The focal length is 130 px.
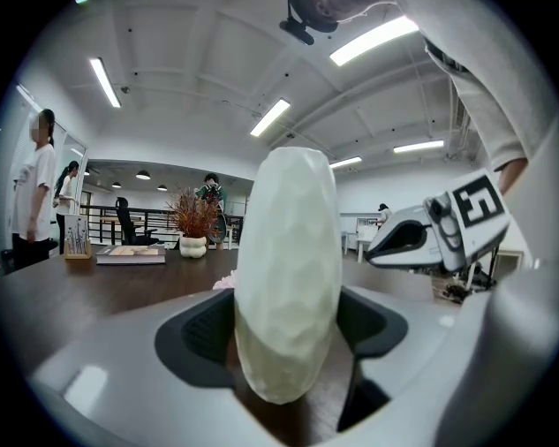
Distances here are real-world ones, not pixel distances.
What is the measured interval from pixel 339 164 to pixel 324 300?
442.2 cm

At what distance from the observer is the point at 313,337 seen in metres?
0.068

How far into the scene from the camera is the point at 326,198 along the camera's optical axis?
0.081m

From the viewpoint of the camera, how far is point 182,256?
1.536ft

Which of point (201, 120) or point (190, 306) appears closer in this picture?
point (190, 306)

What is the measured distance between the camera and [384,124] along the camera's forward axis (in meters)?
2.312

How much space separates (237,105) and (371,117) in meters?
3.010

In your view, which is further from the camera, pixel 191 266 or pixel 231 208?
pixel 231 208

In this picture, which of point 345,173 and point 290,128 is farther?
point 345,173

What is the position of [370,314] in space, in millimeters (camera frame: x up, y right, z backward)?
(-55, 54, -61)

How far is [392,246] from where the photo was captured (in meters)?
0.166

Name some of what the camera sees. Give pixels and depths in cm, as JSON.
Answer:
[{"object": "potted plant", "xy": [193, 229], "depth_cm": 45.5}, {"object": "vase", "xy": [288, 271], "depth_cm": 7.2}]

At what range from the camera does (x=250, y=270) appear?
0.269 ft

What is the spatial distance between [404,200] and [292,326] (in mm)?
5182

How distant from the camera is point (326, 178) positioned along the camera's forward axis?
0.084 metres

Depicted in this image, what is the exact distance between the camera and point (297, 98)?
90.19 inches

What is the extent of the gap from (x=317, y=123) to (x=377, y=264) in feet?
12.039

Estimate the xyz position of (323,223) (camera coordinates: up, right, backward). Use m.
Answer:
(0.000, 0.027, -0.078)
